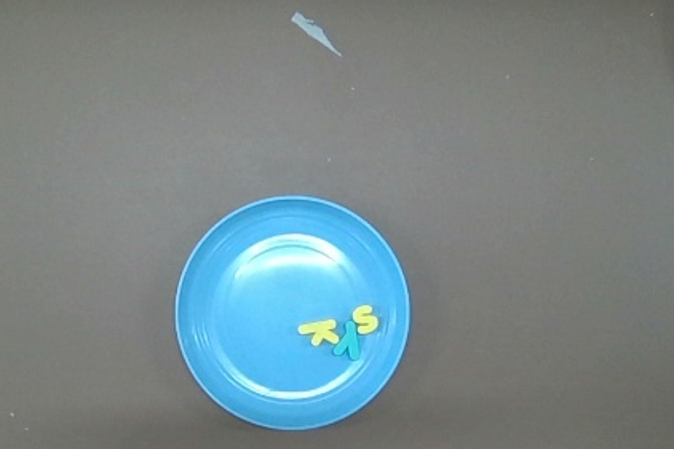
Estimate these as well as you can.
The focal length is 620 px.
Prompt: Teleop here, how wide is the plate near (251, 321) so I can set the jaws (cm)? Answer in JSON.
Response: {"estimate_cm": 19.8}

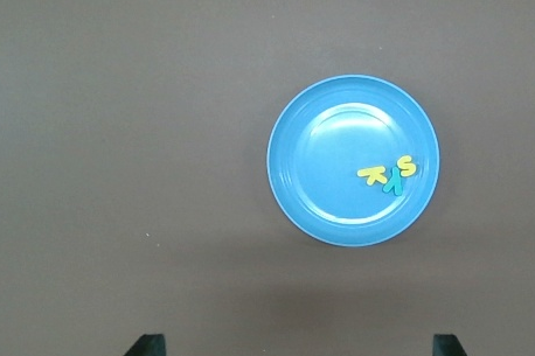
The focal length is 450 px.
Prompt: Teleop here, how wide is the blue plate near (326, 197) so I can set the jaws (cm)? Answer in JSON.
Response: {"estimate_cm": 19.9}

